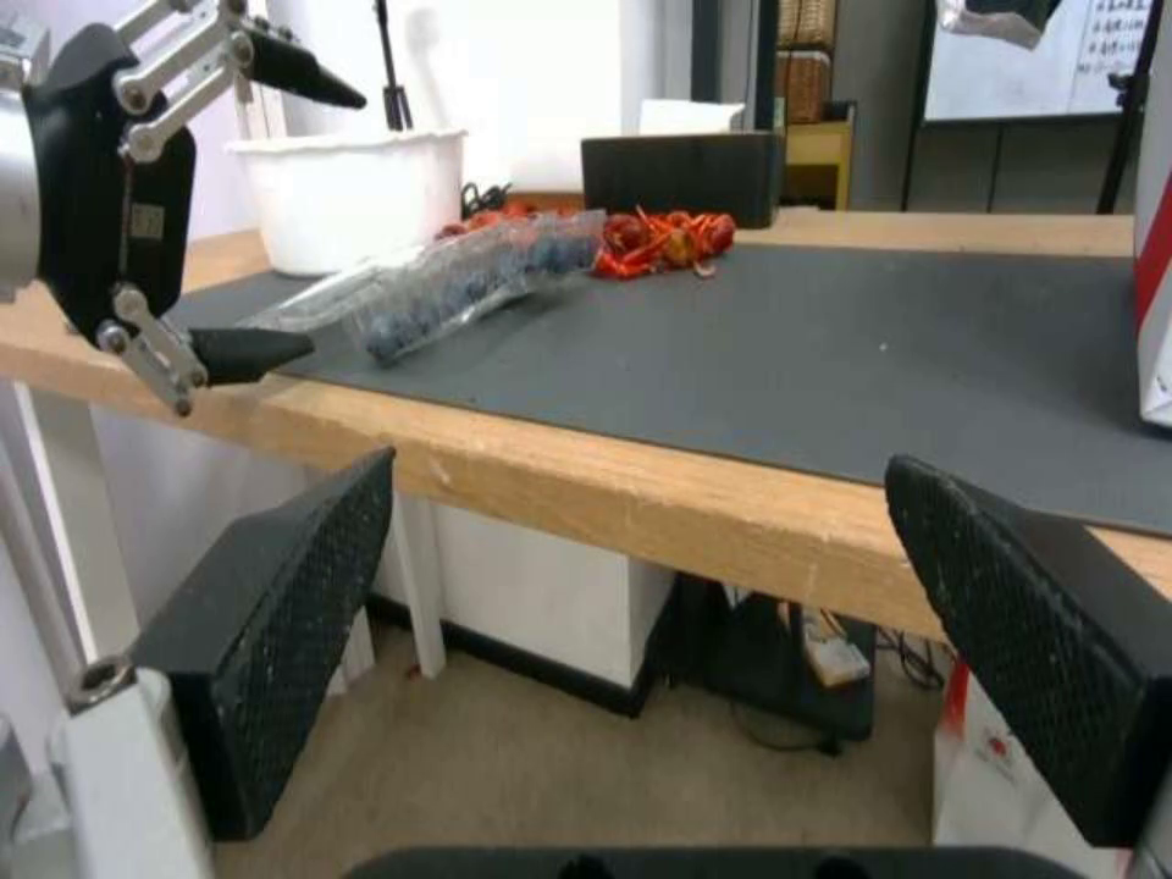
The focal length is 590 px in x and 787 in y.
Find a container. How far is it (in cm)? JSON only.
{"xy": [343, 199], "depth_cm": 51.7}
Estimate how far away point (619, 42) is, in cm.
83.1
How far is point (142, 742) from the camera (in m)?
0.060
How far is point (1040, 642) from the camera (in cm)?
7.9
